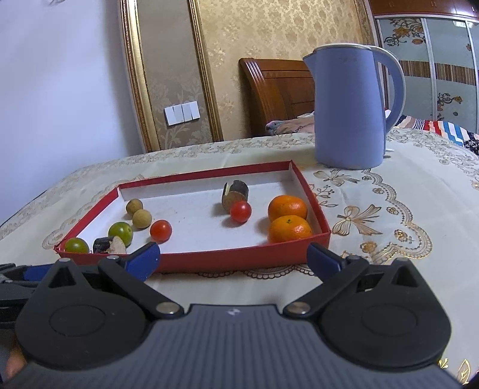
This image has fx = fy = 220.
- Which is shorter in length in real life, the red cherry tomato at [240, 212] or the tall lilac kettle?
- The red cherry tomato.
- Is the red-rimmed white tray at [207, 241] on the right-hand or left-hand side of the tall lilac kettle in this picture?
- Left.
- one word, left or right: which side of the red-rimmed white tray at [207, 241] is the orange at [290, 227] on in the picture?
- Right.
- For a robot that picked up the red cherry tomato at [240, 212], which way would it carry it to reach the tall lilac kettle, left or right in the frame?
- Right.
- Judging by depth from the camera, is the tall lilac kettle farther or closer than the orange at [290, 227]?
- Farther.
